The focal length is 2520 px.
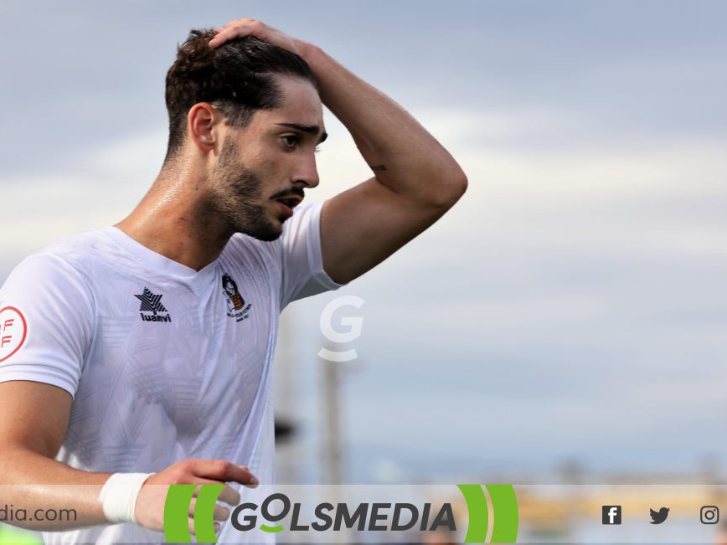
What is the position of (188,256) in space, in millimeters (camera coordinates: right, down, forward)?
(-604, -55, 8730)

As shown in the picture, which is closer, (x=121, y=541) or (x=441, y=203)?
(x=121, y=541)

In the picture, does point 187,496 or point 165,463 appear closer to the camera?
point 187,496

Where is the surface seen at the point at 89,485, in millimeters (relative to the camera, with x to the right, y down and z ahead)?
(-724, 561, 6654)

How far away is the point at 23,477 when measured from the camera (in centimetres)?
684

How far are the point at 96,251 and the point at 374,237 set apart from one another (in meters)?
1.61

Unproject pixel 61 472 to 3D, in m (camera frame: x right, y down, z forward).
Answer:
(-0.81, 0.54, 6.79)

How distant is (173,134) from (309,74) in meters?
0.53

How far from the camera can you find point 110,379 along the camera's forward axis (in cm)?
805

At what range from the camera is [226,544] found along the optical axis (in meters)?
8.37

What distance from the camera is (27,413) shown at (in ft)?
23.9

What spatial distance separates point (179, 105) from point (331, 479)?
200 feet

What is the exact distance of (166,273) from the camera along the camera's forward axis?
28.0 feet

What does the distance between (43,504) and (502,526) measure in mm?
1771

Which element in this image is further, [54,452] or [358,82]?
[358,82]

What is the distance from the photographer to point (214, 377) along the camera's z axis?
8.45 m

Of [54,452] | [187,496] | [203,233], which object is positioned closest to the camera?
[187,496]

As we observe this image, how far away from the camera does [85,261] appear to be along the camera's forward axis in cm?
826

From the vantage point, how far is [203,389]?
27.4ft

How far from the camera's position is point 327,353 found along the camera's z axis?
9.82 metres

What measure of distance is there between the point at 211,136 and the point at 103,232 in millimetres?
499

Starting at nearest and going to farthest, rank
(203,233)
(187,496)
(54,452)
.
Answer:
1. (187,496)
2. (54,452)
3. (203,233)

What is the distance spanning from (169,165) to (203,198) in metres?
0.36
